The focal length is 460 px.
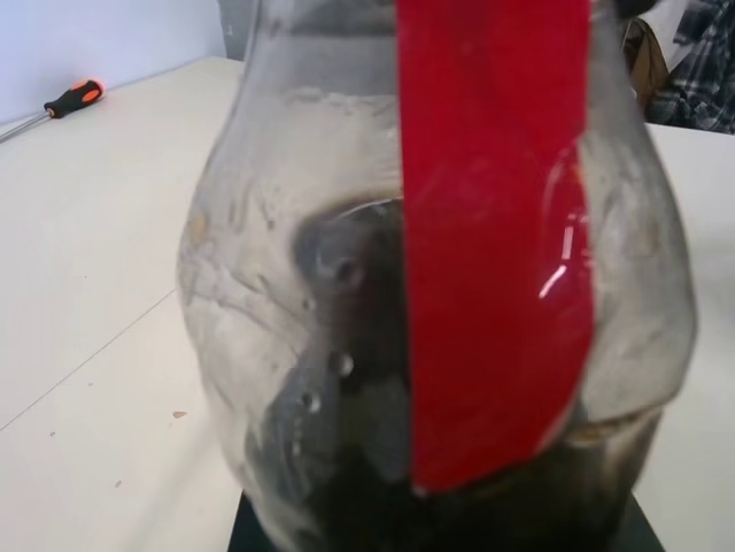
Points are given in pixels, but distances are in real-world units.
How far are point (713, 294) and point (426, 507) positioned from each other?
1.042 feet

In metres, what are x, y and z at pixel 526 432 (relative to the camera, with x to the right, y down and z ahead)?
(0.033, 0.033, 0.095)

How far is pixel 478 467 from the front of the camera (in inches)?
3.46

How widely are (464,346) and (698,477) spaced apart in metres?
0.18

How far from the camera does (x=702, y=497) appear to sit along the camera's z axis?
199 mm

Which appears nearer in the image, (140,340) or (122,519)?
(122,519)

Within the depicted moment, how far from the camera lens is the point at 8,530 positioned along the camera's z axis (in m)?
0.18

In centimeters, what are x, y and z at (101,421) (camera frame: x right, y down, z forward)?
(-13.5, 7.3, 22.4)

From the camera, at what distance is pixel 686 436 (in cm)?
22.2

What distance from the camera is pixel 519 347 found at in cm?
11.1

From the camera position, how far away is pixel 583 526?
7.4cm

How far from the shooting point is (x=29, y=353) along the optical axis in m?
0.26

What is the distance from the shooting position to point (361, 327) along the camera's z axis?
4.17 inches

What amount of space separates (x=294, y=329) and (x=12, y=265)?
31.2 cm

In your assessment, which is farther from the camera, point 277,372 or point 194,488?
point 194,488

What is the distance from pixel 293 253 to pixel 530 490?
85 mm

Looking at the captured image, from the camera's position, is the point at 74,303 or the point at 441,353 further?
the point at 74,303
